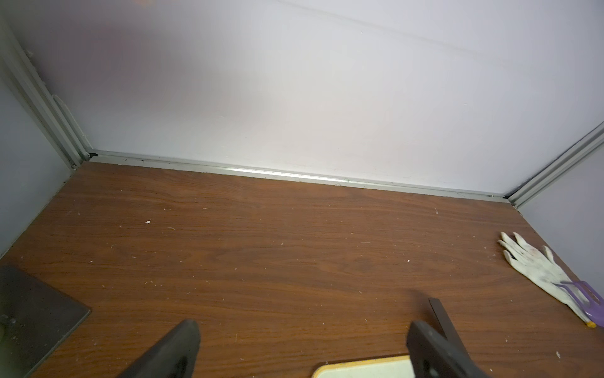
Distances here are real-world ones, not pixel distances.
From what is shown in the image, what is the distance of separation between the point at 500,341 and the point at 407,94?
43.1 centimetres

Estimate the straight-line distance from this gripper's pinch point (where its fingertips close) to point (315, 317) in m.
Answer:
0.25

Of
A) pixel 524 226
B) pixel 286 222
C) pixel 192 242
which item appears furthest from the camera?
pixel 524 226

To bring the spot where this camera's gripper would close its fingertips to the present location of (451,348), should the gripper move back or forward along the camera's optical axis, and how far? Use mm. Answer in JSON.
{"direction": "back", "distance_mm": 19}

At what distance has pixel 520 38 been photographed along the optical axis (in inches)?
14.26

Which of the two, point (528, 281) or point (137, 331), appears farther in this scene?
point (528, 281)

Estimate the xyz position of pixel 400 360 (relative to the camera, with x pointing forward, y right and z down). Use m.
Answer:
(0.297, 0.137, 0.208)

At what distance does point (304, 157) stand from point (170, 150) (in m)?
0.30

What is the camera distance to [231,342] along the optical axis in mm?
278

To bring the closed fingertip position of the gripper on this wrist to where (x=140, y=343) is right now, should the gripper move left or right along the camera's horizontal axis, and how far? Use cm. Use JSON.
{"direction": "left", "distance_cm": 20.1}

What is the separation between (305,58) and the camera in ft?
1.18

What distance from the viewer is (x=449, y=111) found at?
17.53 inches

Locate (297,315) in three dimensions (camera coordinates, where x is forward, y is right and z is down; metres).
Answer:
(0.314, -0.008, 0.156)

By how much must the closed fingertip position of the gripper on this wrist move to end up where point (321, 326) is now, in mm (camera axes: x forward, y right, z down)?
(213, 27, 119)

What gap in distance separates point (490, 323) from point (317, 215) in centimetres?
34.5

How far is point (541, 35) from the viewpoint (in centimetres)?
36.1

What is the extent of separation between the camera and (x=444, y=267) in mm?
419

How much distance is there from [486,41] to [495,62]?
4.8cm

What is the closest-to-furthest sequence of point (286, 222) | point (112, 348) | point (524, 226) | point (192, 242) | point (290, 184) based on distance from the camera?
point (112, 348) < point (192, 242) < point (286, 222) < point (290, 184) < point (524, 226)

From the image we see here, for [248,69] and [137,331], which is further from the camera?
[248,69]

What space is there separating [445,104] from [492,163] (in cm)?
25.2

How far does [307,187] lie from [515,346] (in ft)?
1.46

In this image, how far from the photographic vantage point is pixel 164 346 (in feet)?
0.24

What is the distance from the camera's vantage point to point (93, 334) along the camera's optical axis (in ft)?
0.85

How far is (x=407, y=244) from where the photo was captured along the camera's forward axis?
44.0cm

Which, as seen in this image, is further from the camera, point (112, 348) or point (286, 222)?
point (286, 222)

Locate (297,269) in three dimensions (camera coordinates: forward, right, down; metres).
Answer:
(0.358, -0.008, 0.107)
